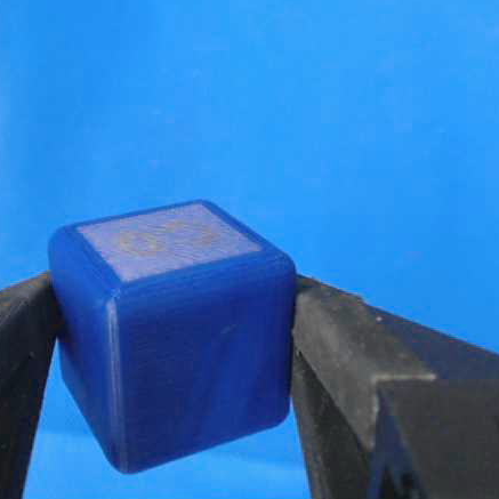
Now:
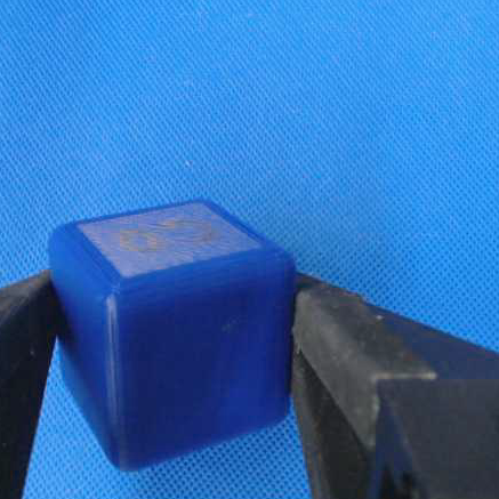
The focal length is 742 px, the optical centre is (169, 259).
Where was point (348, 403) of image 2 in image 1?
on the gripper
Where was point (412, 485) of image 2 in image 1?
on the gripper
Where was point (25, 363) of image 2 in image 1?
on the gripper
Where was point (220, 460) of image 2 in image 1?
hidden
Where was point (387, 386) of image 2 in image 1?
on the gripper
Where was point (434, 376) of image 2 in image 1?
on the gripper
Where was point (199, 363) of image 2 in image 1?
moved
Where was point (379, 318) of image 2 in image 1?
on the gripper
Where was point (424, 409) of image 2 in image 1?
on the gripper
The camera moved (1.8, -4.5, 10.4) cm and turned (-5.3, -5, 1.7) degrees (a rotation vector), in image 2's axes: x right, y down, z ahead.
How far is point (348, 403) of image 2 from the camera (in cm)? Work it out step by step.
Match in image 1: it moves with the camera, so can't triangulate
Depth ≈ 10.5 cm
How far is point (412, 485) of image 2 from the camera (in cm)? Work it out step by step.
Match in image 1: it moves with the camera, so can't triangulate
Depth ≈ 8.3 cm
